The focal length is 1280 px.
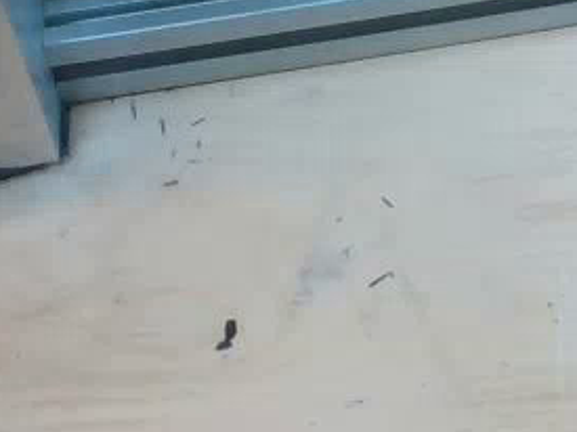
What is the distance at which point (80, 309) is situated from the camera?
45.4cm

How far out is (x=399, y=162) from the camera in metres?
0.484

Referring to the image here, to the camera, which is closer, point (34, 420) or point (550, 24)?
point (34, 420)

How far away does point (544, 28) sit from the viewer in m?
0.522

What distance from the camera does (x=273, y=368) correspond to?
423mm

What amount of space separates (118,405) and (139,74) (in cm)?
15.5

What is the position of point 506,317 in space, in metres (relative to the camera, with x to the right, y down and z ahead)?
(0.073, 0.034, 0.424)

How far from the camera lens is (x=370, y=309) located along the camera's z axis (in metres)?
0.435

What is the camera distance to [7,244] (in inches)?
19.00

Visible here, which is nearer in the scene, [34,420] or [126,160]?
[34,420]

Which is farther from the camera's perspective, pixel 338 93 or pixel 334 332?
pixel 338 93

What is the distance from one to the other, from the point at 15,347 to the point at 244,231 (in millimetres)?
91

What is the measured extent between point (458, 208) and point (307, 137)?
72 millimetres

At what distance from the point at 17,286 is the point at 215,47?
0.126m

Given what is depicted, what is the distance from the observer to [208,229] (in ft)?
1.552

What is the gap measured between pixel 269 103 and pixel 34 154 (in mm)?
94

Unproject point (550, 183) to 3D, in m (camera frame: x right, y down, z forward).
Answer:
(0.095, -0.012, 0.464)

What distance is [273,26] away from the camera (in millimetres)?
509

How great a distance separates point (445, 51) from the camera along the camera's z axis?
0.524 m

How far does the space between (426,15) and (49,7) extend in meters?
0.149

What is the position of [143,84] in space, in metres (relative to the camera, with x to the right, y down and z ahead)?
(-0.058, -0.053, 0.526)
